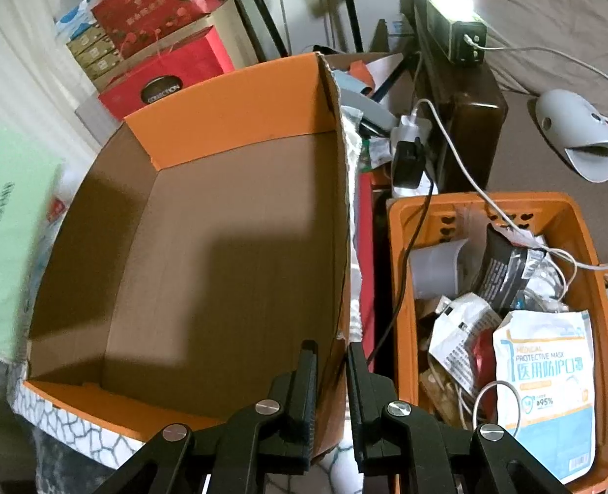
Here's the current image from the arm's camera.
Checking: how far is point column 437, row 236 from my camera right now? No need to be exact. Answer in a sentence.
Point column 437, row 236 appears at a camera distance of 34 cm.
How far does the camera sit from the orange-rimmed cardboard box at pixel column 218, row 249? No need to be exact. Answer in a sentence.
The orange-rimmed cardboard box at pixel column 218, row 249 has a depth from the camera of 26 cm.
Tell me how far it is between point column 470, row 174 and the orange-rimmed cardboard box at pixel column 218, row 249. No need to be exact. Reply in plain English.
Straight-line distance, point column 470, row 174 to the orange-rimmed cardboard box at pixel column 218, row 249: 36 cm.
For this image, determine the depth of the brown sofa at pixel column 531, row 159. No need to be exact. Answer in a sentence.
The brown sofa at pixel column 531, row 159 appears at a camera distance of 43 cm.
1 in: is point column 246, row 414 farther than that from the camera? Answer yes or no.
Yes
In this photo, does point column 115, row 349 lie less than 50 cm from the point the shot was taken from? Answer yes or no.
Yes
